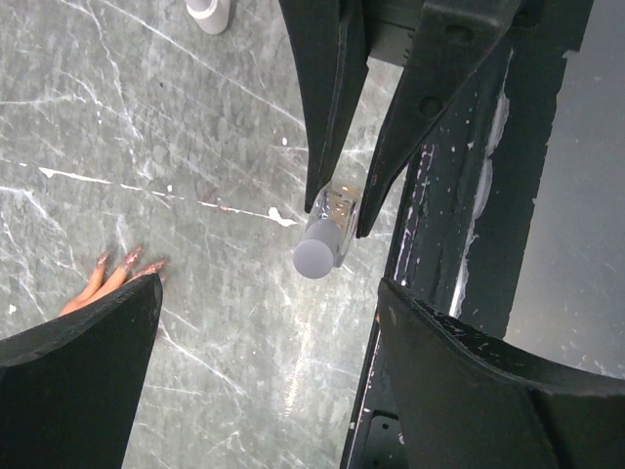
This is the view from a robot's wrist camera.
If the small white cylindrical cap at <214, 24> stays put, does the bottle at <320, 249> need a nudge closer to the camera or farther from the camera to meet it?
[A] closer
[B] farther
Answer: [B]
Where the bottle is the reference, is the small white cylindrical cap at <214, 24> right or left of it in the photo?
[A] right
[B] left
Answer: [B]
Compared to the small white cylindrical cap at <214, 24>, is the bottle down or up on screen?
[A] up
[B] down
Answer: [B]
